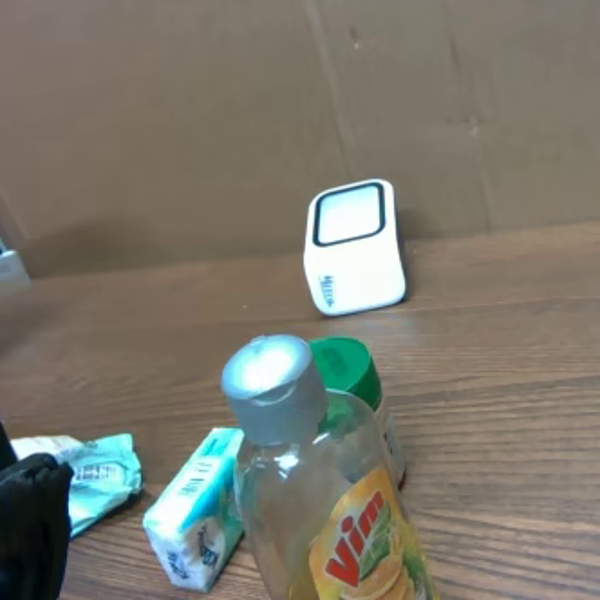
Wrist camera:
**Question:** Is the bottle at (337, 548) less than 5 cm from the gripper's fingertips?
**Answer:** No

